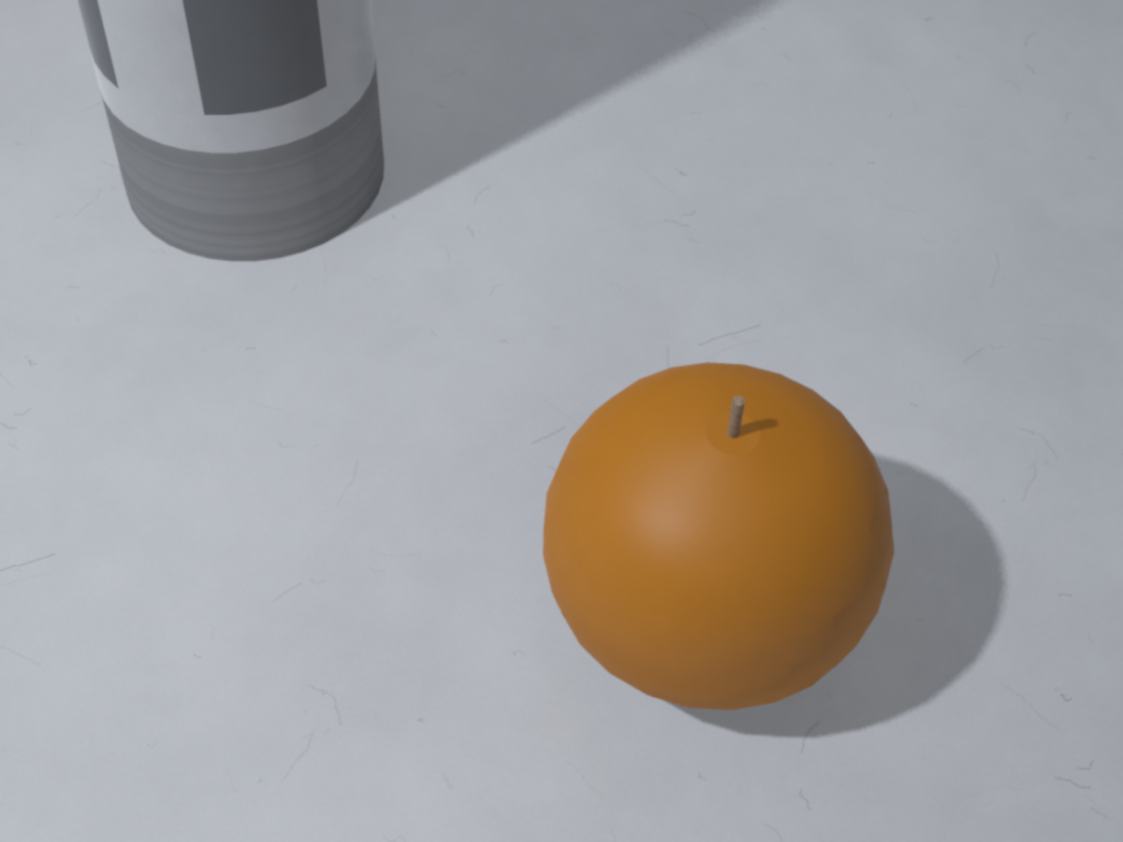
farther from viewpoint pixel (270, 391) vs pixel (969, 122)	Pixel (969, 122)
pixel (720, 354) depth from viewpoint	43.2 cm
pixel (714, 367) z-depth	34.3 cm
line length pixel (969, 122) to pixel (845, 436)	20.1 cm
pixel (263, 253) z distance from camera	44.9 cm
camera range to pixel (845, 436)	33.3 cm
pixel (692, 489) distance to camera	31.7 cm
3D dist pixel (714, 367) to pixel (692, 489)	3.7 cm
